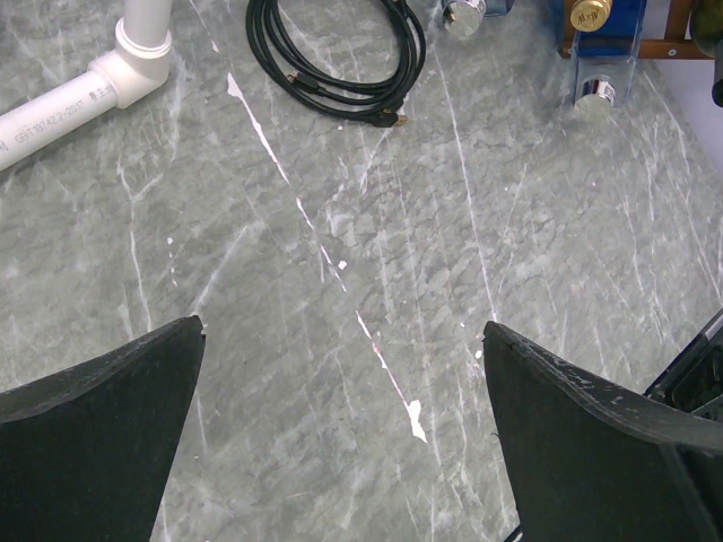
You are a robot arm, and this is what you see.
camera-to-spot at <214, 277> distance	34.0 cm.
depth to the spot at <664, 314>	54.4 cm.
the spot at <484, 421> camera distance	40.5 cm.
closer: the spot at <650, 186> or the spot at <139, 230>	The spot at <139, 230>.
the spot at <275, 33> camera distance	40.7 cm.
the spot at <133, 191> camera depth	33.2 cm.
